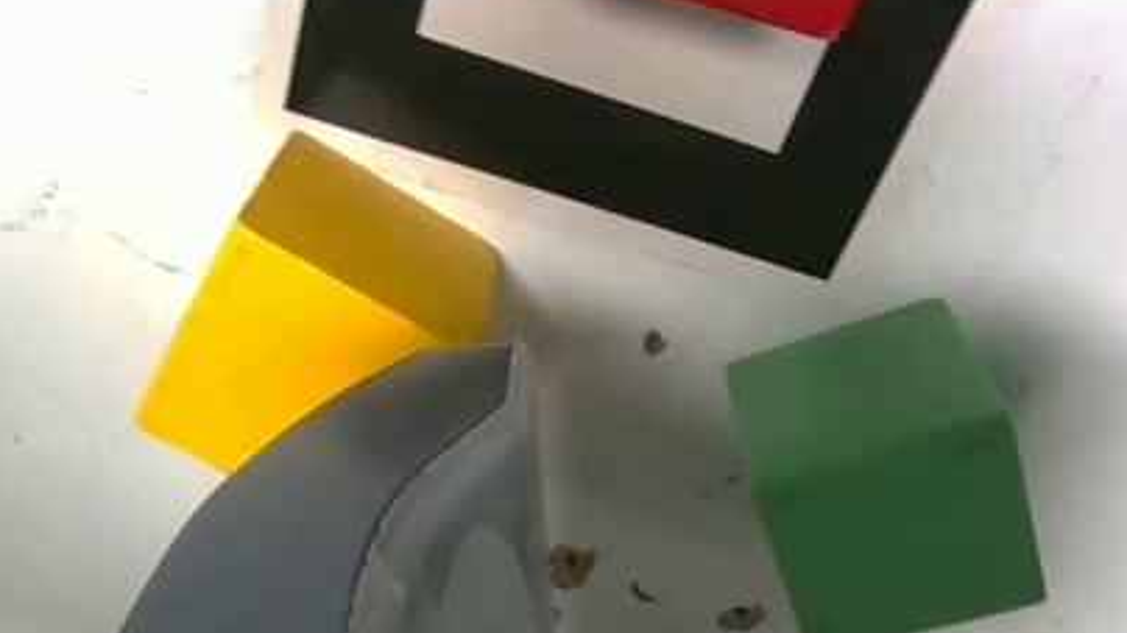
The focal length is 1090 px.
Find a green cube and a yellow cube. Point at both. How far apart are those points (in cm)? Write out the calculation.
Green cube: at (877, 439), depth ≈ 16.6 cm
Yellow cube: at (338, 274), depth ≈ 15.4 cm
Offset across the image ≈ 8.3 cm
Depth offset = 16.6 - 15.4 = 1.2 cm
Distance = √(offset across the image² + depth offset²) = √(8.3² + 1.2²) = 8.4 cm
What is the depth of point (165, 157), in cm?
18.4
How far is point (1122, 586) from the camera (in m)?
0.225
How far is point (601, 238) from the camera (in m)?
0.188
